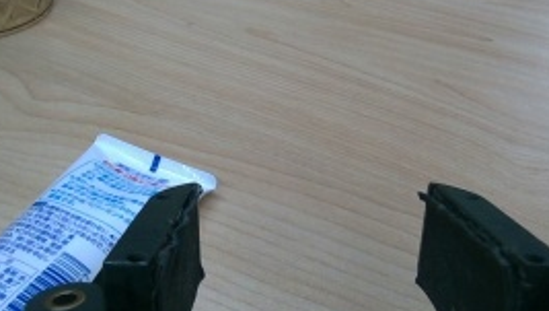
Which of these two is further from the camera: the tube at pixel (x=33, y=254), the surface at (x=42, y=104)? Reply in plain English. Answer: It would be the surface at (x=42, y=104).
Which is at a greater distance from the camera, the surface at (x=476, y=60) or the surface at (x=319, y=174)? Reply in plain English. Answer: The surface at (x=476, y=60) is deeper.
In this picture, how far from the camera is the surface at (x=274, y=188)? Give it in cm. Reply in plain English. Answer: Looks like 19.7 cm.
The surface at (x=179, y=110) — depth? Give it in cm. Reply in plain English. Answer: The depth is 23.0 cm.
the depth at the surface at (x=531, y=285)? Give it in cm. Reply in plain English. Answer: It's 6.7 cm away.
